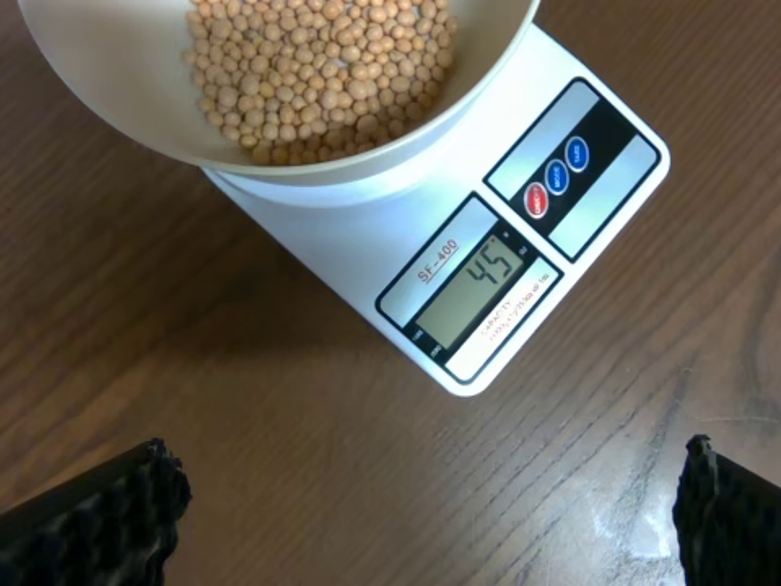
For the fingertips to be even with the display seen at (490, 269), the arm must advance 148 millimeters.
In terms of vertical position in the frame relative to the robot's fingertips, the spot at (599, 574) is further down.
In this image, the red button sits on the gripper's right.
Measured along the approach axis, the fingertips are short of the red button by 166 millimeters.
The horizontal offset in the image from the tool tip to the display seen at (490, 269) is 25 millimeters to the right.
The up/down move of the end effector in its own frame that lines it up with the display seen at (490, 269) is 23 millimeters down.
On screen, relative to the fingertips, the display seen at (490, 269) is higher.
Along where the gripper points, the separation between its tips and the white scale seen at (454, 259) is 148 millimeters.
